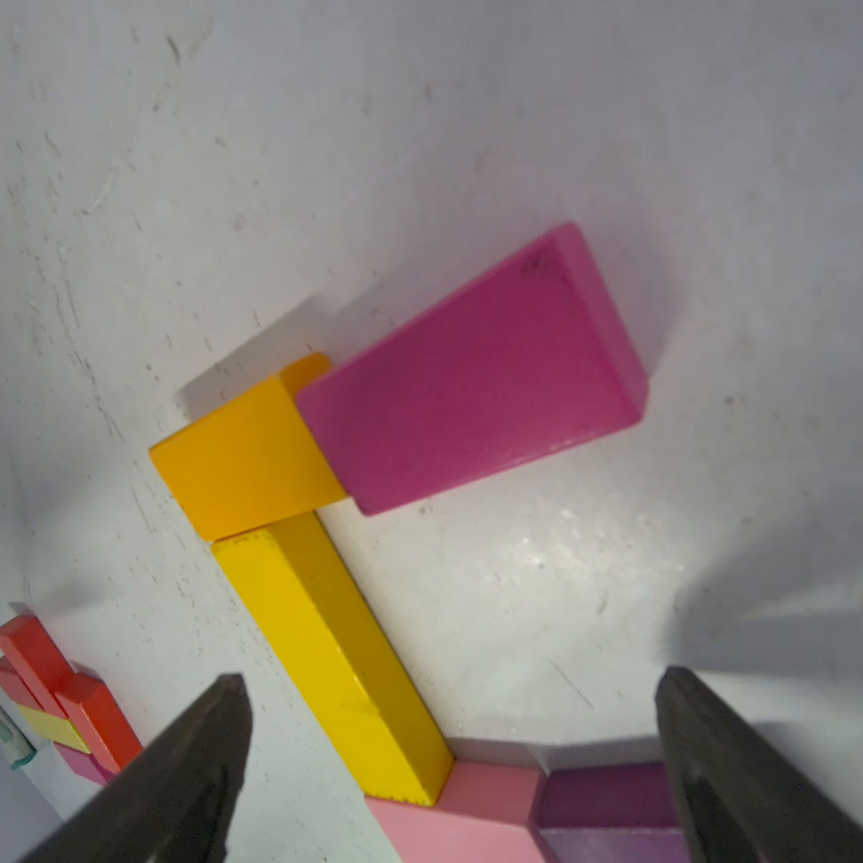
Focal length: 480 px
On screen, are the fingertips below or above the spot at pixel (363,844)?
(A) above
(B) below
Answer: (A)
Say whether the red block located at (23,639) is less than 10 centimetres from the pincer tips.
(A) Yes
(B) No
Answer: (B)
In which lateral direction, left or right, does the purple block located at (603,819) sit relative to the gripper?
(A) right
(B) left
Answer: (A)
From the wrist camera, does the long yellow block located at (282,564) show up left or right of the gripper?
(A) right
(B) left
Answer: (B)
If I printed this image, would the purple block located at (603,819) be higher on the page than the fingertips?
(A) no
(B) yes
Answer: (A)
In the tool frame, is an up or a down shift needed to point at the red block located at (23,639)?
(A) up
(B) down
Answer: (B)
